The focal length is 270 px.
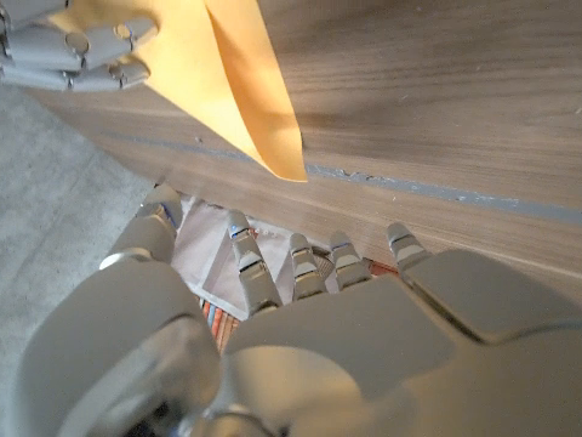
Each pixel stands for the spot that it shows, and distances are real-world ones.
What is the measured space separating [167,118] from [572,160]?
421 millimetres

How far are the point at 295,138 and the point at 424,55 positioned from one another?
132mm

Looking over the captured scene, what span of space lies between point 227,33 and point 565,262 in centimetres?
34.5

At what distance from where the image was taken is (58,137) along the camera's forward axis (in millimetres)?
722

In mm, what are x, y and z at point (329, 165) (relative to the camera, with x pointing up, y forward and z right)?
(54, 312, 40)

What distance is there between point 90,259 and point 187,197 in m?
0.431

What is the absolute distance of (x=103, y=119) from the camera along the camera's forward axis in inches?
21.24

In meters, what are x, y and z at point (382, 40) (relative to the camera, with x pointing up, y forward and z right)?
(0.095, 0.170, 0.052)

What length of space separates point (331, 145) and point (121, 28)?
0.198 m

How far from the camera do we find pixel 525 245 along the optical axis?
287mm

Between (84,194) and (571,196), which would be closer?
(571,196)

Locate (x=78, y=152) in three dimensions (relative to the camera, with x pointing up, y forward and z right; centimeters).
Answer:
(19.4, 77.2, -67.6)

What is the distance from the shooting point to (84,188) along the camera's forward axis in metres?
0.805

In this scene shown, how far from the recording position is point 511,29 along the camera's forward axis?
0.468ft

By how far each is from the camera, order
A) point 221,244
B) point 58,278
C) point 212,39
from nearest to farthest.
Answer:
point 212,39, point 221,244, point 58,278

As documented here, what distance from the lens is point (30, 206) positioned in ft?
2.278

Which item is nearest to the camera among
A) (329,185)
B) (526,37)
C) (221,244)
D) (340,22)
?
(526,37)

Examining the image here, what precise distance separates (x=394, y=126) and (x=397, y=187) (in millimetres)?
81

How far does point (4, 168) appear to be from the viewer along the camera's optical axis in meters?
0.629

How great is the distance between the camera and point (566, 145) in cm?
18.2

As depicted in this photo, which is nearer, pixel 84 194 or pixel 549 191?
pixel 549 191

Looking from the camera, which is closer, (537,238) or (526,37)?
(526,37)

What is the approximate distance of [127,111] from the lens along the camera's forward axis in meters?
0.436
